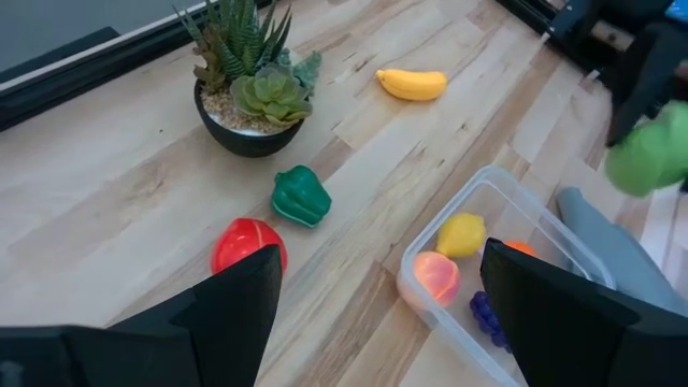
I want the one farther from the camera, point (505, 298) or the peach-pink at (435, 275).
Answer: The peach-pink at (435, 275)
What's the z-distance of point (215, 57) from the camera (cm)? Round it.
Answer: Around 29 cm
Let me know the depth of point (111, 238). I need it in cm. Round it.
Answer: Around 29 cm
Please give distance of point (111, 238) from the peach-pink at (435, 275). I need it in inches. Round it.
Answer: Around 11 in
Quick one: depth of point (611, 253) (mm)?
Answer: Around 401 mm
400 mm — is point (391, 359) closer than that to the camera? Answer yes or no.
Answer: Yes
